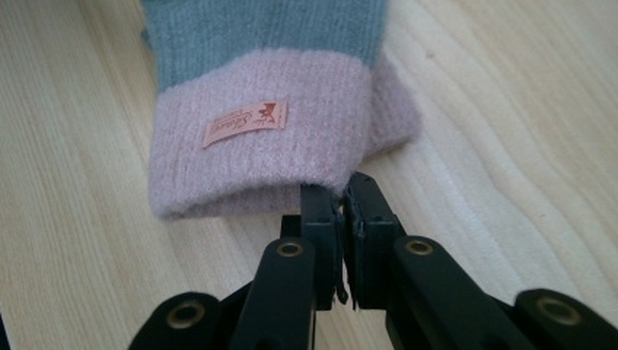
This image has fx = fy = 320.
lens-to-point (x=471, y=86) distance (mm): 153
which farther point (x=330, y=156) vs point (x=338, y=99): point (x=338, y=99)
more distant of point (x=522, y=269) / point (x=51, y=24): point (x=51, y=24)
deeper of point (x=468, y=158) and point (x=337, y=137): point (x=468, y=158)
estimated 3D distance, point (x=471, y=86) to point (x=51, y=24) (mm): 219
